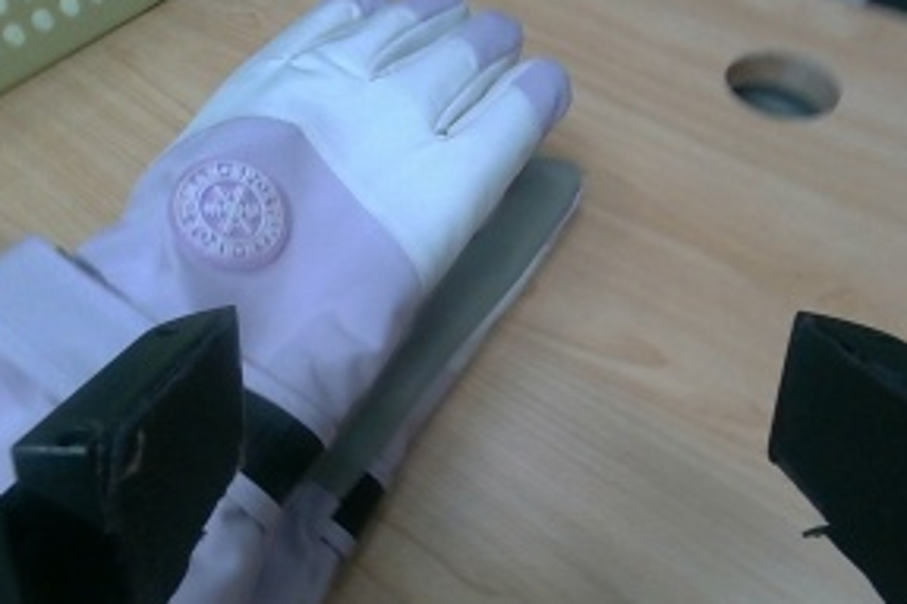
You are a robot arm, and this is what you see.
Operator: teleop here, will the round embossed seal fit between the pads at 0.6 inches open? Reply YES or NO.
Robot: NO
Operator: What distance is the round embossed seal from the camera at? Measure in inches.
Robot: approximately 6.7 inches
Operator: distance the round embossed seal at (x=231, y=212) and the fabric at (x=313, y=199)
Measure in inches.
Robot: approximately 0.9 inches
Operator: I'd like the distance from the camera to the fabric at (x=313, y=199). Measure in inches.
Robot: approximately 7.2 inches
